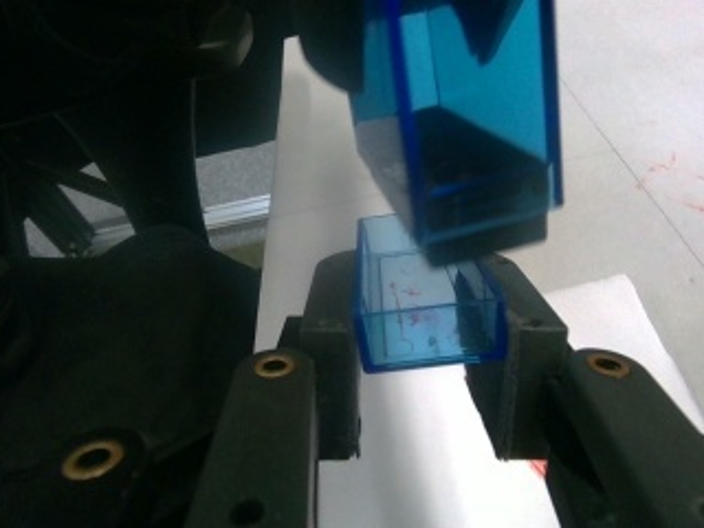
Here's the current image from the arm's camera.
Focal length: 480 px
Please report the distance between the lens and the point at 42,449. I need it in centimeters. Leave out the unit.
20.5
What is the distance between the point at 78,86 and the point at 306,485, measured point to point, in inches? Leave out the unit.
14.4
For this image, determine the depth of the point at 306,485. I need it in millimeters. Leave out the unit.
51
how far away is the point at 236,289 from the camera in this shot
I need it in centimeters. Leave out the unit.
30.4
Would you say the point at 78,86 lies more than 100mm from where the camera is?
yes
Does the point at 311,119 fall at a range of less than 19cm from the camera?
no
